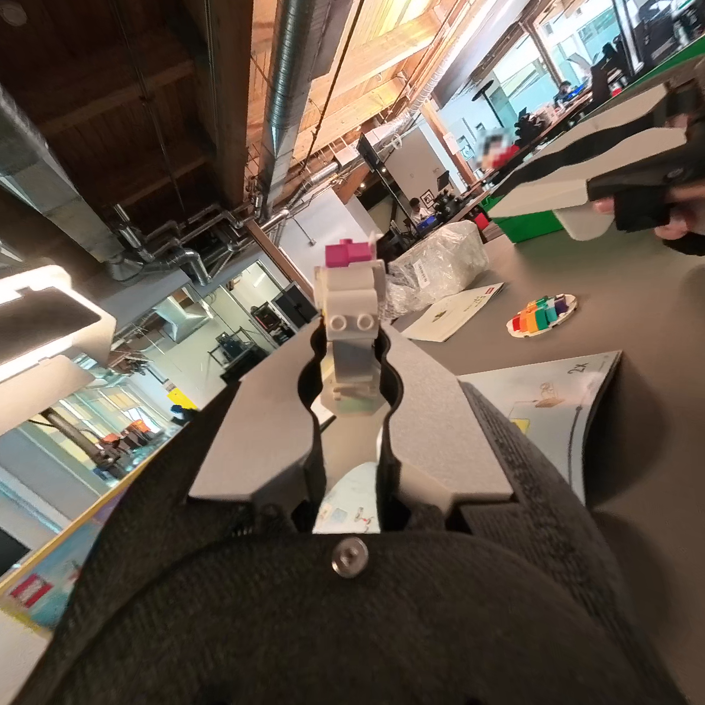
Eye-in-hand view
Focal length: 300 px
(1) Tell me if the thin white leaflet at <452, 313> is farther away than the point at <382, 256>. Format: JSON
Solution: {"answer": false}
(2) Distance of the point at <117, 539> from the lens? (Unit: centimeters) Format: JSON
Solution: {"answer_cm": 5.6}
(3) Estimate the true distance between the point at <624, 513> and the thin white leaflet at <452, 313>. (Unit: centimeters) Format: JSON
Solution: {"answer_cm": 38.2}
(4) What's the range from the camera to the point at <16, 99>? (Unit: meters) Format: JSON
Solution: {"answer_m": 2.137}
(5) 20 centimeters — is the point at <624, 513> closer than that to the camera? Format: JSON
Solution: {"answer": true}
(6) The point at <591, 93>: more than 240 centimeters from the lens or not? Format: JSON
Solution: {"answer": true}
